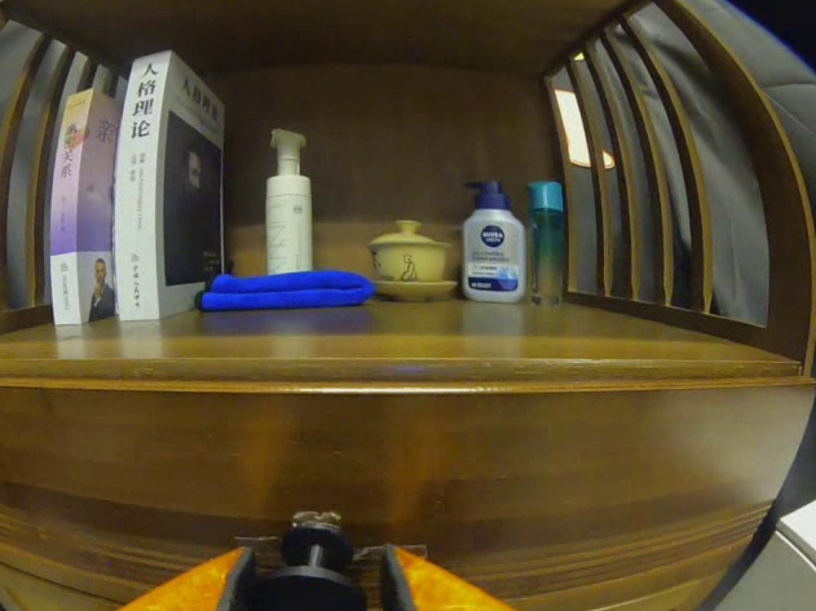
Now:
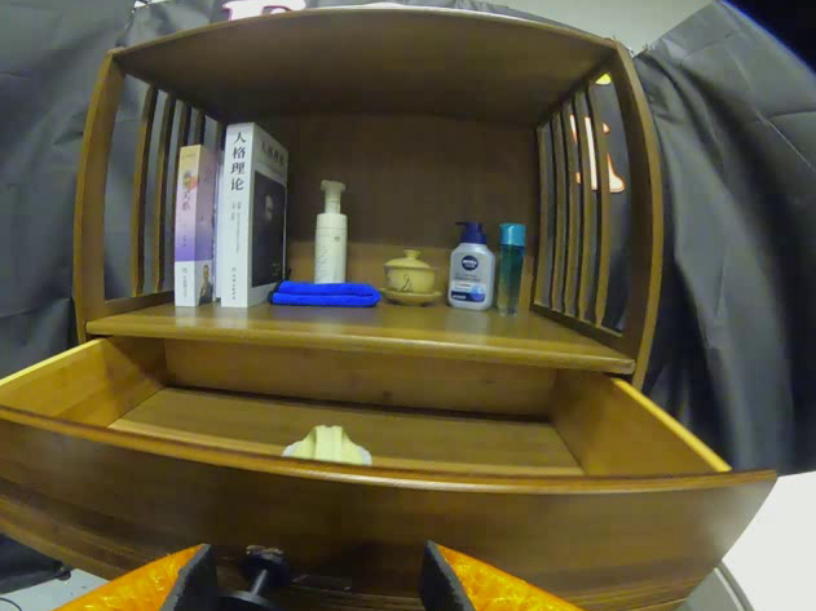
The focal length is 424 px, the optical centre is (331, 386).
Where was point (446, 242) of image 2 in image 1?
[447, 218]
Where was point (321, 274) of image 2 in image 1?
[277, 262]
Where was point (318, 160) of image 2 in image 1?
[266, 122]
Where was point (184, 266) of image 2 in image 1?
[63, 261]
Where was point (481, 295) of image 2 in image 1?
[512, 280]
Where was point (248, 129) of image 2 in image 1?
[163, 59]
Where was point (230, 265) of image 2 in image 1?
[131, 252]
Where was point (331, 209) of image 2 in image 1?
[287, 170]
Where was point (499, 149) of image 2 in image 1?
[501, 100]
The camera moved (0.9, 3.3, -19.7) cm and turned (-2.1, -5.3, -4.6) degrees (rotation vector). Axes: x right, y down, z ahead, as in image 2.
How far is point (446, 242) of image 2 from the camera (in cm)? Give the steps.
Same point in image 1: (447, 218)
Lens distortion: too large to triangulate
Estimated depth ≈ 61.0 cm
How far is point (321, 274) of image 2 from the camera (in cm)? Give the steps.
Same point in image 1: (277, 262)
Lens distortion: too large to triangulate
Estimated depth ≈ 56.0 cm
